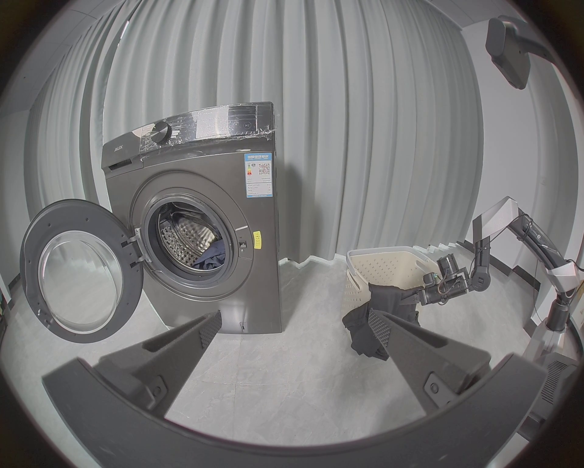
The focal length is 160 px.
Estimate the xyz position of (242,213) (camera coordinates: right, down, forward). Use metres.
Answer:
(-0.132, -0.054, 0.408)

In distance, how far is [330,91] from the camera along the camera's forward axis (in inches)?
28.87

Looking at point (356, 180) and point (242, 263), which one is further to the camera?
point (356, 180)

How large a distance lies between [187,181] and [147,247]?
0.291m

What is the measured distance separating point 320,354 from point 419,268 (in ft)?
1.909

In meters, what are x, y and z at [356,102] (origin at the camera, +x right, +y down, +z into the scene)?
(0.405, -0.821, 0.761)

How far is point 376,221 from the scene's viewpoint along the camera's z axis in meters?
1.103

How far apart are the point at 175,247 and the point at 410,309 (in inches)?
36.33

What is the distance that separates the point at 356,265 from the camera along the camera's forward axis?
2.160ft

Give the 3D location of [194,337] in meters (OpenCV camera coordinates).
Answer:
(-0.053, 0.057, 0.068)

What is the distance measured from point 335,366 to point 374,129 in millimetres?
1333

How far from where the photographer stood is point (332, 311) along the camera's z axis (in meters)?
0.758

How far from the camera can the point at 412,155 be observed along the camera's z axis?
35.20 inches

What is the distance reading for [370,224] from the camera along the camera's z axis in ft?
3.686

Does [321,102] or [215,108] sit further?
[321,102]

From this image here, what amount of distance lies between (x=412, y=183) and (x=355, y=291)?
1104 millimetres

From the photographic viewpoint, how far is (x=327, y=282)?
38.44 inches

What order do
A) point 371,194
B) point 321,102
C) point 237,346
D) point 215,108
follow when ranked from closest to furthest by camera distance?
point 215,108 → point 237,346 → point 321,102 → point 371,194

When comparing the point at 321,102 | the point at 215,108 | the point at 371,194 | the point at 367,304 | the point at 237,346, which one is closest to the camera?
the point at 215,108

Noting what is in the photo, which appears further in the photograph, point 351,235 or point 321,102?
point 351,235

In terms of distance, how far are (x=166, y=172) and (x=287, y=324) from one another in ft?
2.515

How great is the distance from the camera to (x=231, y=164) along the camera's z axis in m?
0.352

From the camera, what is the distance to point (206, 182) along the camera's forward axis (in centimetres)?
36.9
